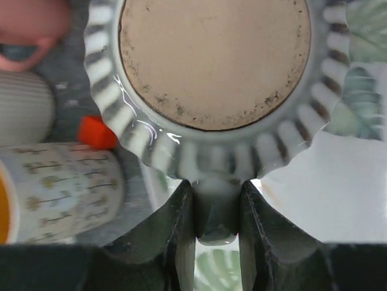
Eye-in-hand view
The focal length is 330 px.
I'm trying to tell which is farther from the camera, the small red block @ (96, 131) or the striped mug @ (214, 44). small red block
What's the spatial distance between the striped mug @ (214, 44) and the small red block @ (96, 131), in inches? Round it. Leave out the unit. 9
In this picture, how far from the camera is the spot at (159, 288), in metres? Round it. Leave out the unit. 0.07
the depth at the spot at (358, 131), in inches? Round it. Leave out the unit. 9
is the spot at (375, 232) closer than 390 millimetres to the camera Yes
